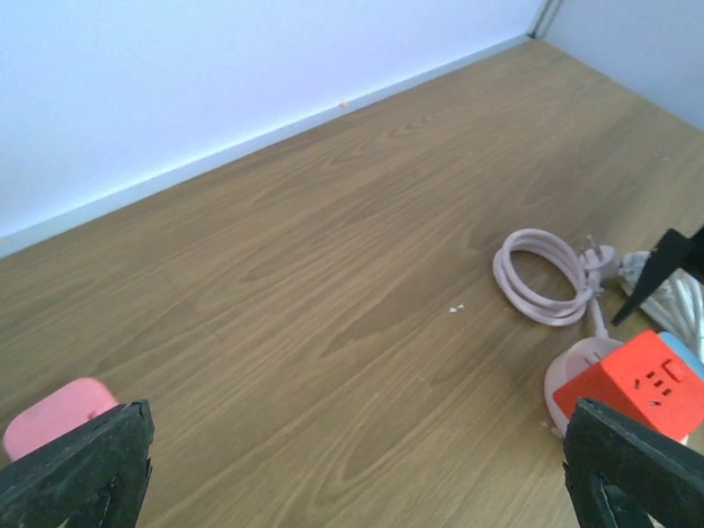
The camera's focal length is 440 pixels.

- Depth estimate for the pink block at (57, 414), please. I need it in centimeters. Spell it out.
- twenty-six centimetres
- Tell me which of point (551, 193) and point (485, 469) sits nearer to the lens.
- point (485, 469)
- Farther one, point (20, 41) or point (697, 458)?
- point (20, 41)
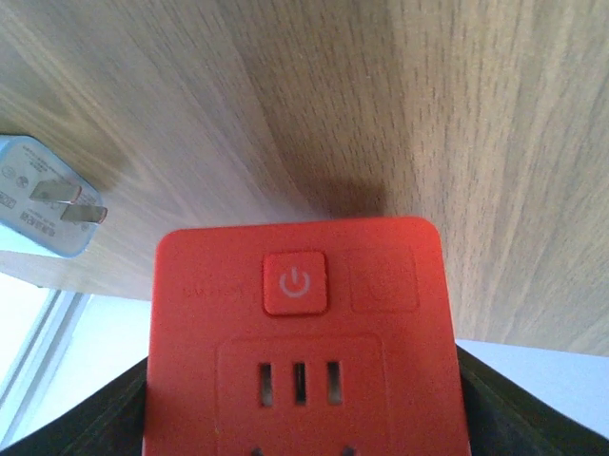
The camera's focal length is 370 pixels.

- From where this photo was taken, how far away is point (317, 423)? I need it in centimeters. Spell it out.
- seven centimetres
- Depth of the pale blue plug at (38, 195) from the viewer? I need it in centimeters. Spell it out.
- eleven centimetres
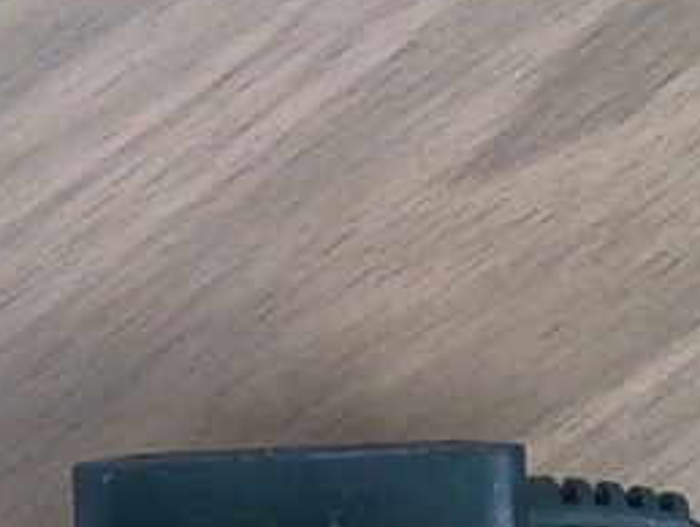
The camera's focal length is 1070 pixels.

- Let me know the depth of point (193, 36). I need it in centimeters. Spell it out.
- twelve centimetres
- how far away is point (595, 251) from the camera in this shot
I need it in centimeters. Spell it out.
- eleven centimetres
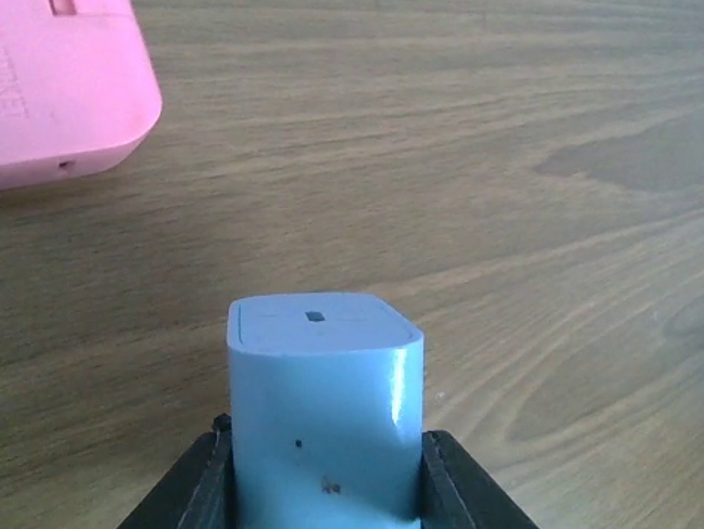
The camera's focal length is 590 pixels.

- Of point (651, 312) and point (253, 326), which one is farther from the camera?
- point (651, 312)
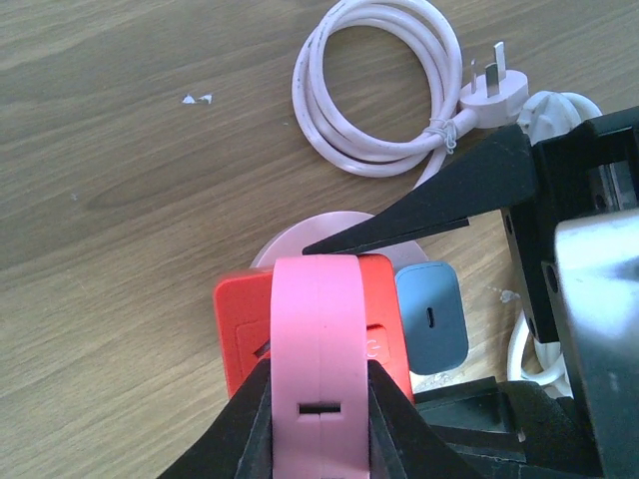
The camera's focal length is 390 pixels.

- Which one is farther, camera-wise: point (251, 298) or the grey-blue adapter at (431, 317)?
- the grey-blue adapter at (431, 317)
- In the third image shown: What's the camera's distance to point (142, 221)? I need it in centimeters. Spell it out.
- twelve centimetres
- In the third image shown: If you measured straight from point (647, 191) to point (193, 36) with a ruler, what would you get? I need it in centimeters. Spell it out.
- five centimetres
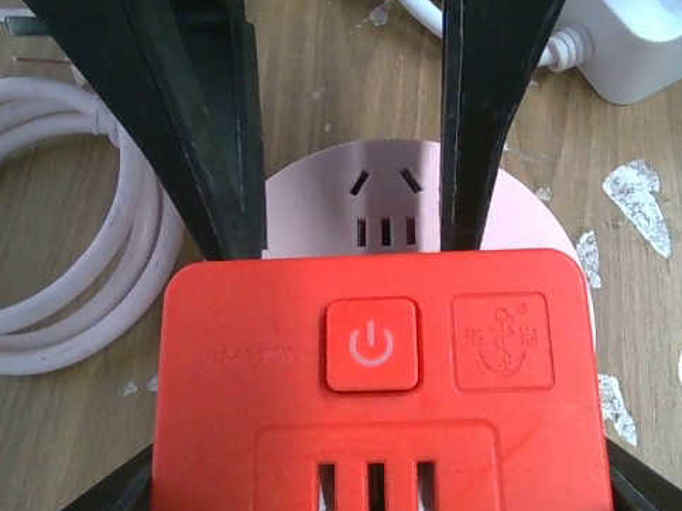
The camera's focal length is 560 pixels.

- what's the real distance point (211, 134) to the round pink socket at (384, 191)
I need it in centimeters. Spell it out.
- six centimetres
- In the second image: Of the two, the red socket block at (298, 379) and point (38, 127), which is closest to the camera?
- the red socket block at (298, 379)
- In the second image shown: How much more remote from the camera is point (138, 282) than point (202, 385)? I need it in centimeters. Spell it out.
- nineteen centimetres
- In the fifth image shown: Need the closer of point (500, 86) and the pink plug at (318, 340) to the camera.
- the pink plug at (318, 340)
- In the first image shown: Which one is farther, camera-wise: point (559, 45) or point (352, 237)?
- point (559, 45)
